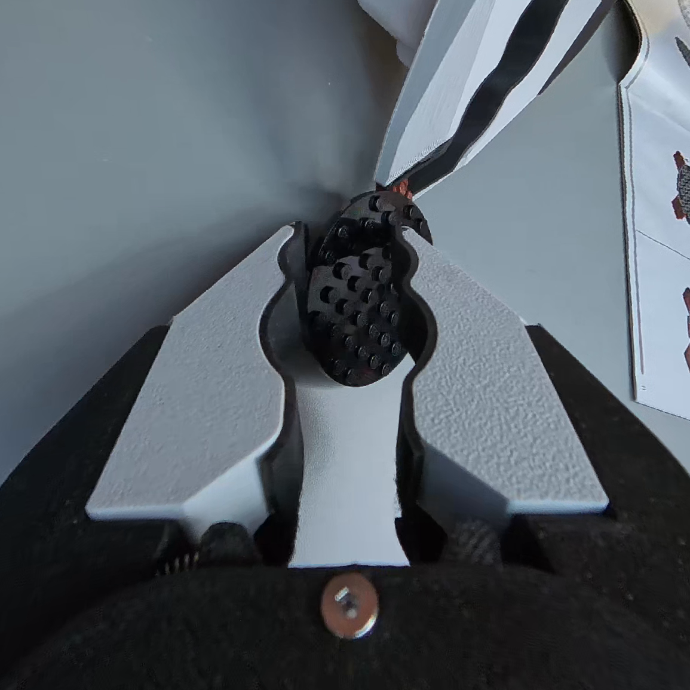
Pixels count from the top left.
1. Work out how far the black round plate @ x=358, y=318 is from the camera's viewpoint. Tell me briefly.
5.8 inches from the camera.
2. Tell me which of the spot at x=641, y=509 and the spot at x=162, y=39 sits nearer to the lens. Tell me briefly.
Going with the spot at x=641, y=509.
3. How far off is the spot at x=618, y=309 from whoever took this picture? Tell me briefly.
Somewhere near 9.5 inches.
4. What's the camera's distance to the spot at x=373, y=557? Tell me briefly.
Looks like 6.5 inches.
